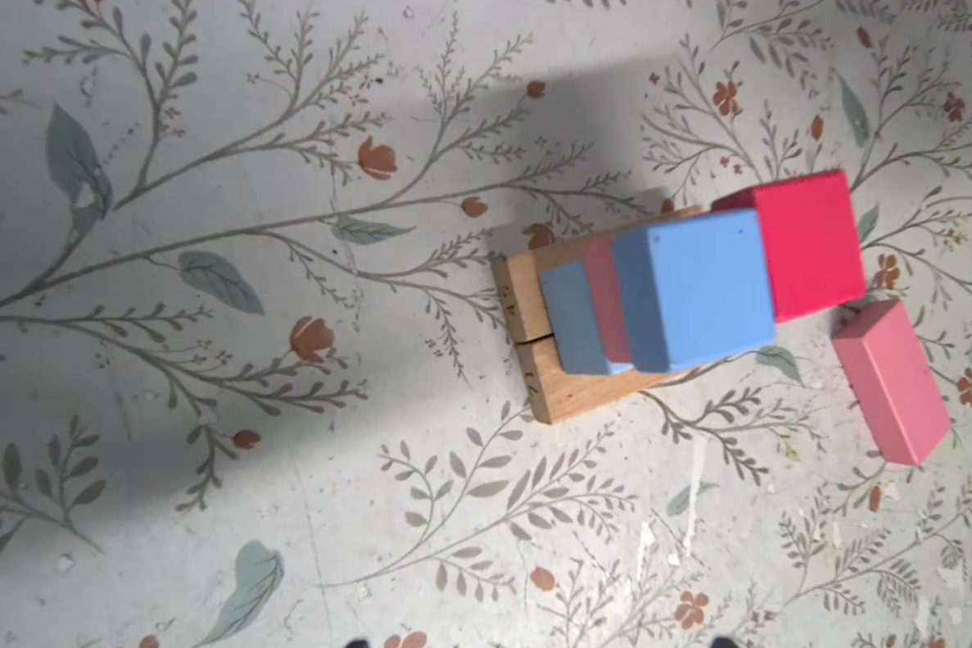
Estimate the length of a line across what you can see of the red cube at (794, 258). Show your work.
Real size: about 2.9 cm
Edge pixels: (777, 183), (808, 314)
Size in the image = sqrt((808 - 777)^2 + (314 - 183)^2) = 135 px
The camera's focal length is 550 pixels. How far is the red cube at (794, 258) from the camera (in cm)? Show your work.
Distance = focal length * real size / size in the image = 550 * 2.9 / 135 = 11.8 cm
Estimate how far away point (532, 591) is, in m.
0.183
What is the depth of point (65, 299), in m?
0.137
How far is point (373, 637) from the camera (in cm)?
16.4
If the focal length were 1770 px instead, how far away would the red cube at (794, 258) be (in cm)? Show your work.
Distance = focal length * real size / size in the image = 1770 * 2.9 / 135 = 38.0 cm
